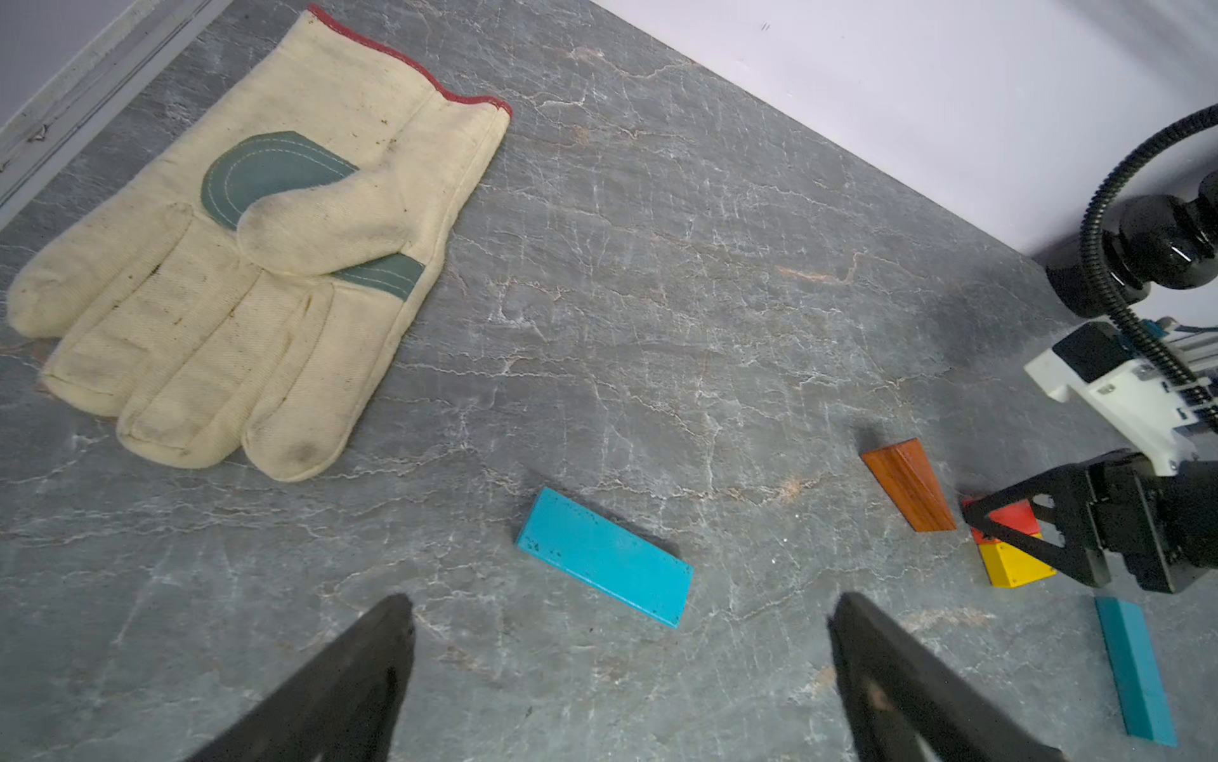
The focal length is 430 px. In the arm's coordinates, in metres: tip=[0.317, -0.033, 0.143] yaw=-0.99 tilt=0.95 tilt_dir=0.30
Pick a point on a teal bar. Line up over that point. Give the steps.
Teal bar: pixel (603, 557)
Where the gripper would land: (514, 600)
Error right in the image ≈ 0.040 m
Error up in the image ≈ 0.018 m
Image right, in the arm's axes = (cos(yaw), sin(yaw)) = (cos(-0.99), sin(-0.99)) = (0.549, -0.836)
Image up, in the arm's axes = (-sin(yaw), cos(yaw)) = (0.836, 0.549)
Move = error right × image right + error up × image up = 0.040 × (0.549, -0.836) + 0.018 × (0.836, 0.549) = (0.037, -0.024) m
New position = tip + move = (0.317, -0.033) + (0.037, -0.024) = (0.354, -0.057) m
Distance to move = √(0.037² + (-0.024)²) = 0.044 m
Lined up before the move (within 0.02 m)? 0.044 ≥ 0.02, so no
